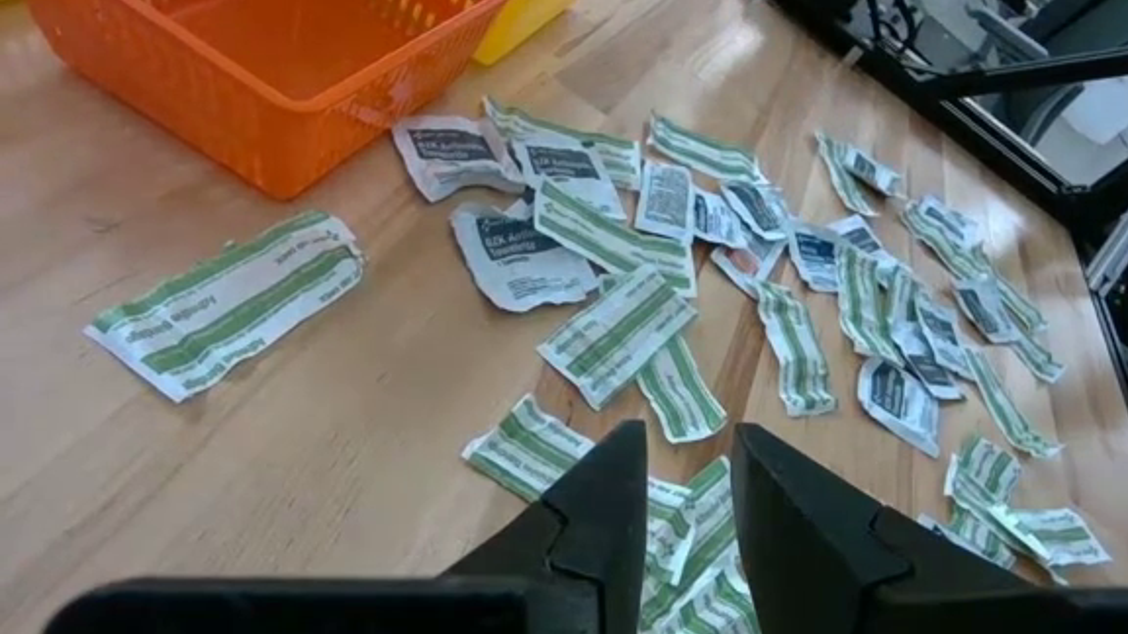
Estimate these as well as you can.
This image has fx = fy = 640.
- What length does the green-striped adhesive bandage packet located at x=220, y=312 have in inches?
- 3.2 inches
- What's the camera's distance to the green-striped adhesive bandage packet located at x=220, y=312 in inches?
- 7.9 inches
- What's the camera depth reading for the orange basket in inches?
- 11.1 inches
